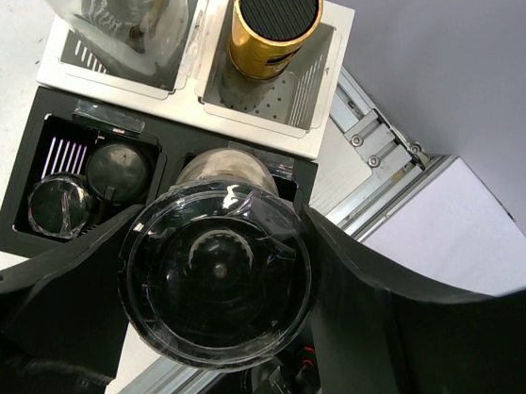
When you look at this picture and think about how far things are from the camera, which would you say is nearer, the metal edge rail or the shaker?
Answer:
shaker
width of the shaker, in metres?
Answer:
0.058
Let me know the depth of the black cap. (in metres)
Answer:
0.175
